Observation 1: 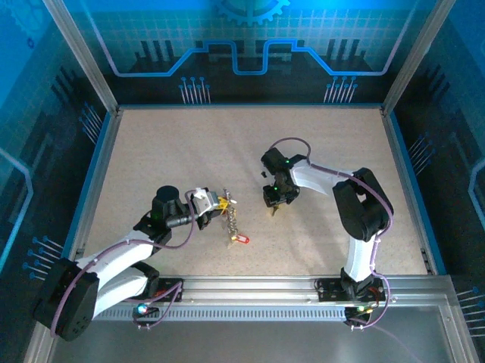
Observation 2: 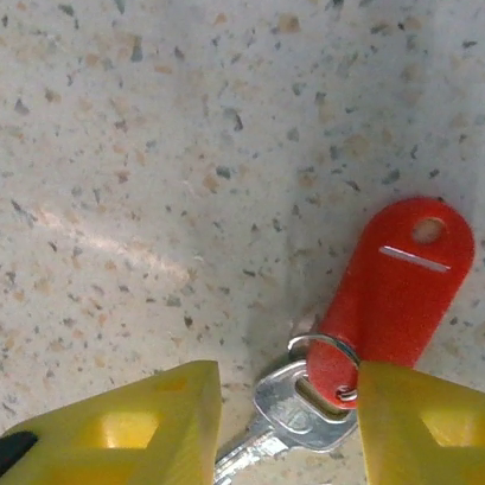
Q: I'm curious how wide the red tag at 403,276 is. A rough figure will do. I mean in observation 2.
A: 21 mm
